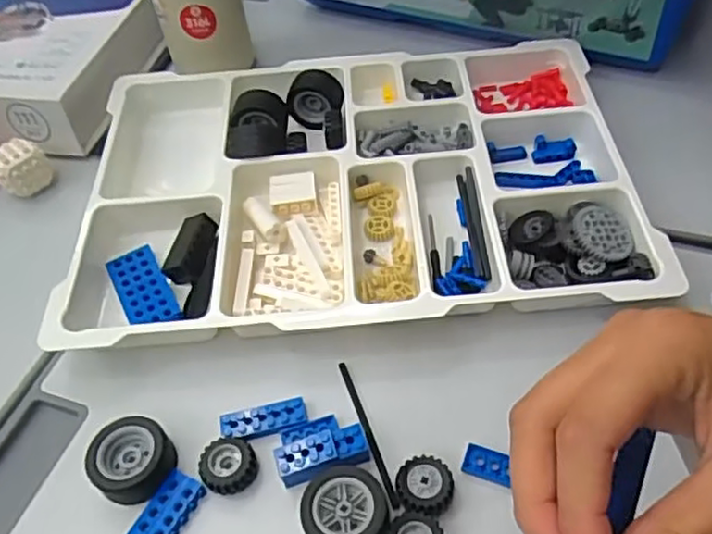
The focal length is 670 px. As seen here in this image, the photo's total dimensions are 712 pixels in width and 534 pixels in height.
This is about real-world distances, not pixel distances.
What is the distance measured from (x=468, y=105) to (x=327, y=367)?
230 mm

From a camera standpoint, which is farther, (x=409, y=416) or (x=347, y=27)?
(x=347, y=27)

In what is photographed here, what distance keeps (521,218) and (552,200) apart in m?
0.023

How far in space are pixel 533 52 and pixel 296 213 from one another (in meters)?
0.246

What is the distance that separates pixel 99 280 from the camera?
44.5 centimetres

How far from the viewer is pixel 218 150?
49.8 centimetres

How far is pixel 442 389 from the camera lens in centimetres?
39.2

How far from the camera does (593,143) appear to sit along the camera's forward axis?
0.496m

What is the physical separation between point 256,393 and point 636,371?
0.250 metres

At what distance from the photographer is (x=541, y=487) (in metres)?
0.211

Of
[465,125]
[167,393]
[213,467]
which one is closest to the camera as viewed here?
[213,467]

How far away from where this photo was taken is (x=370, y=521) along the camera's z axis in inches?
12.78

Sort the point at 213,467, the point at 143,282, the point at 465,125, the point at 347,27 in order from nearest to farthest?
1. the point at 213,467
2. the point at 143,282
3. the point at 465,125
4. the point at 347,27

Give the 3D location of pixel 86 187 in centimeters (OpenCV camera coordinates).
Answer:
(-20.6, -6.1, 52.2)

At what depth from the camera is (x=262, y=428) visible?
0.379m

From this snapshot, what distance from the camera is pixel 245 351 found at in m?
0.417

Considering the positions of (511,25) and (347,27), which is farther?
(347,27)

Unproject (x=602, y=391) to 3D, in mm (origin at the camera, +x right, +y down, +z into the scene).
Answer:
(76, 38, 205)

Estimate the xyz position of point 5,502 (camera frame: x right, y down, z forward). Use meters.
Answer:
(-0.192, 0.129, 0.374)

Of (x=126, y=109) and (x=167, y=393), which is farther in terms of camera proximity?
(x=126, y=109)

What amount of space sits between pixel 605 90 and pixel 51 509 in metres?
0.501

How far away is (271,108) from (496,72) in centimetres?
19.2

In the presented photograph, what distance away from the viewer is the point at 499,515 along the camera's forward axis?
1.102 feet
